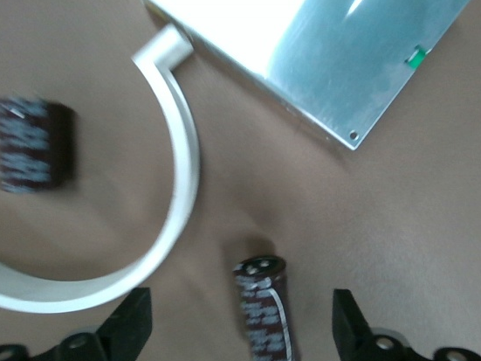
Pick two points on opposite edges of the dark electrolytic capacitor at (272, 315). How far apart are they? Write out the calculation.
Actual span ≈ 2.4 cm
Edges: (245, 319), (289, 313)
Span in pixels = √((289 − 245)² + (319 − 313)²) = 44 px
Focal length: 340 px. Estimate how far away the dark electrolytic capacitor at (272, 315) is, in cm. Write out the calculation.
Distance = focal length × actual span / span in pixels = 340 × 2.4 / 44 = 18.5 cm
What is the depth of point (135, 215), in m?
0.194
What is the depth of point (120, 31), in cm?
17.7
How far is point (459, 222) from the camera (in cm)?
19.9
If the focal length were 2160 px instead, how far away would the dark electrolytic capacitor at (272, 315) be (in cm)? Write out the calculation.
Distance = focal length × actual span / span in pixels = 2160 × 2.4 / 44 = 117.8 cm
